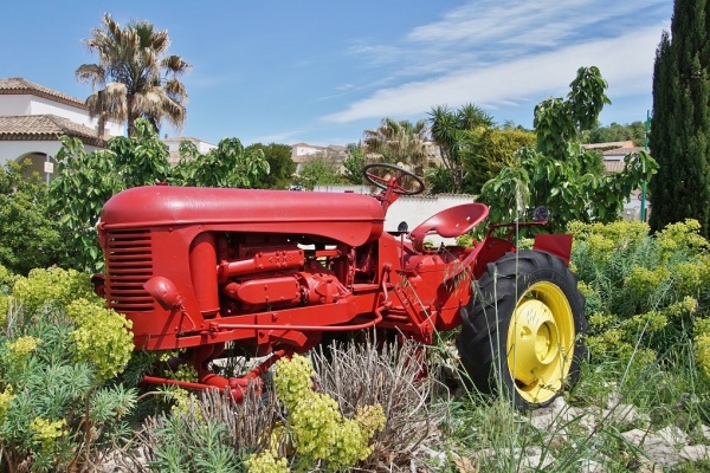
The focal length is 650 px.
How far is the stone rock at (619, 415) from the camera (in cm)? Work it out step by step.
Edge pixels: (602, 414), (639, 416)
Physical span ~ 20.7 cm
Apparent span = sqrt((639 - 602)**2 + (416 - 414)**2) = 37 px
Depth = focal length * physical span / apparent span = 650 * 20.7 / 37 = 363.6 cm
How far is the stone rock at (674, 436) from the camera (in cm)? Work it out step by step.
Edge pixels: (663, 428), (686, 444)
Physical span ~ 14.9 cm
Apparent span = sqrt((686 - 663)**2 + (444 - 428)**2) = 28 px
Depth = focal length * physical span / apparent span = 650 * 14.9 / 28 = 345.9 cm
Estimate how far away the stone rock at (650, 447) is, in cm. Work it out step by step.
Edge pixels: (633, 429), (674, 464)
Physical span ~ 27.0 cm
Apparent span = sqrt((674 - 633)**2 + (464 - 429)**2) = 54 px
Depth = focal length * physical span / apparent span = 650 * 27.0 / 54 = 325.0 cm
